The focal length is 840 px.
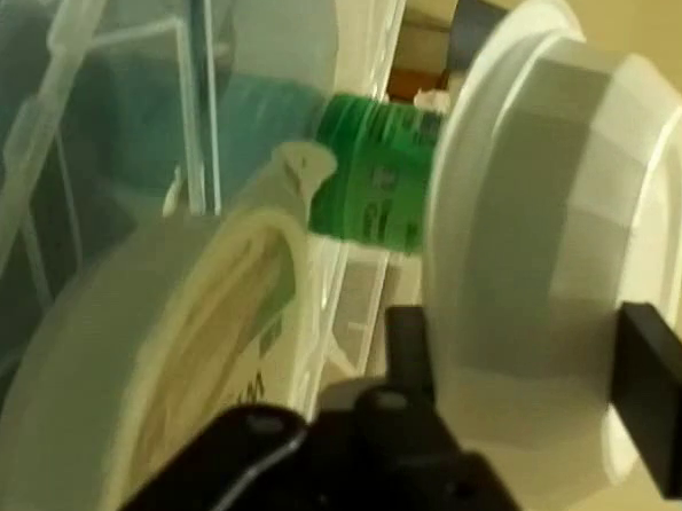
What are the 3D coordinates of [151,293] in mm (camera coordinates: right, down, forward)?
(-41, 8, 183)

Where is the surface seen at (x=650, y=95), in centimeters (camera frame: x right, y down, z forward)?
(6.3, -3.3, 16.9)

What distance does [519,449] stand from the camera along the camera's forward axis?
170mm

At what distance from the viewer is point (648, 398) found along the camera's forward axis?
14.6 centimetres

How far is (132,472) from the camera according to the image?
0.180m

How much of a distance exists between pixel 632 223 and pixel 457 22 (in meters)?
1.967

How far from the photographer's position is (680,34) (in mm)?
2064

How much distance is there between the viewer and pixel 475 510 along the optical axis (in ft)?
0.304

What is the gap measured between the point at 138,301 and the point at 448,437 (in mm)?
90

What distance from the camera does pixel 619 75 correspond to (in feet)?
0.548

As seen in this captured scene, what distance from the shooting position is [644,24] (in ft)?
6.859

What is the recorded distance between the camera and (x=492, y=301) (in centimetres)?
16.2

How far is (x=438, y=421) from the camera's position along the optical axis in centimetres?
12.1

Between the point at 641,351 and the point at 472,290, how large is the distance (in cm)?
3.3

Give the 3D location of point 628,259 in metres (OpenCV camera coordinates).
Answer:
(0.055, 0.001, 0.159)
